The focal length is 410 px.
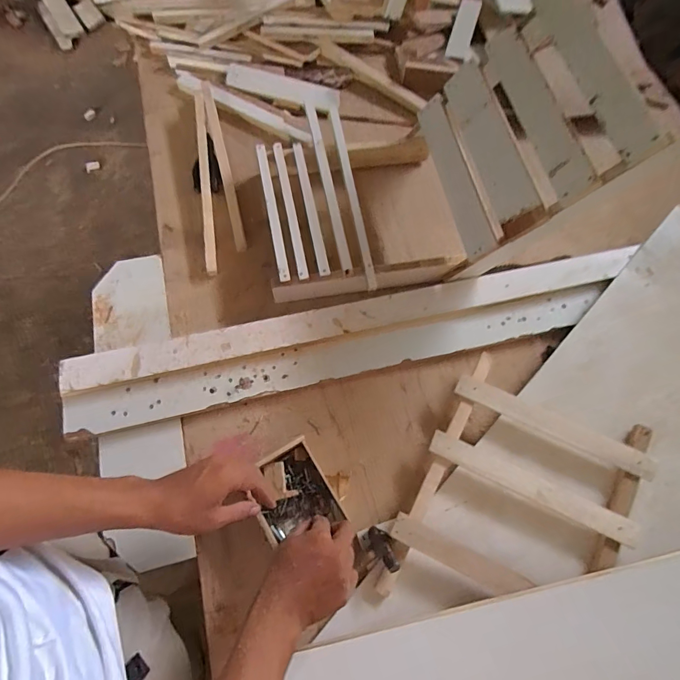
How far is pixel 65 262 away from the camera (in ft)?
5.017

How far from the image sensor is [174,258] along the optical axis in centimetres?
71.5

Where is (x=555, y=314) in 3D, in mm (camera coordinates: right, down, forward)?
(376, -44, 712)

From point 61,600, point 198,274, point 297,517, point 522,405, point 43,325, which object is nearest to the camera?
point 61,600

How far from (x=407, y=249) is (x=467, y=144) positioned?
0.201 m

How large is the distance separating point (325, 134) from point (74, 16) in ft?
6.928

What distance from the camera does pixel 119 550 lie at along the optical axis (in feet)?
1.815

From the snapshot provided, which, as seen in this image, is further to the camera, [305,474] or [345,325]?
[345,325]

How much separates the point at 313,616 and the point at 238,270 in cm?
52.3

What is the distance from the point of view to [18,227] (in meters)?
1.618

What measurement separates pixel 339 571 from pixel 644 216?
2.811 ft

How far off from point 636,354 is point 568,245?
0.754 ft

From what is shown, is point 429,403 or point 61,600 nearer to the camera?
point 61,600

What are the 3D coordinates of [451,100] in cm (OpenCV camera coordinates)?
(19.6, -42.3, 71.8)

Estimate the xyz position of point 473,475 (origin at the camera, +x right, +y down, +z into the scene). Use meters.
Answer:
(0.193, 0.196, 0.592)

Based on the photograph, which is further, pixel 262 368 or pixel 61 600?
pixel 262 368

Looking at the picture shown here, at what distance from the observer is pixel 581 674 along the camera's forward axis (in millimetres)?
473

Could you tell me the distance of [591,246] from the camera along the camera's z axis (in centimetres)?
77.6

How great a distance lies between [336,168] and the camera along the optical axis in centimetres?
80.5

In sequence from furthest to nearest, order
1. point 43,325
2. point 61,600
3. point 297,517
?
point 43,325
point 297,517
point 61,600

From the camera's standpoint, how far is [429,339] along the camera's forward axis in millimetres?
673

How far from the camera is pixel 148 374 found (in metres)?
0.605

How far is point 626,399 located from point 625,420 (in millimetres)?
35
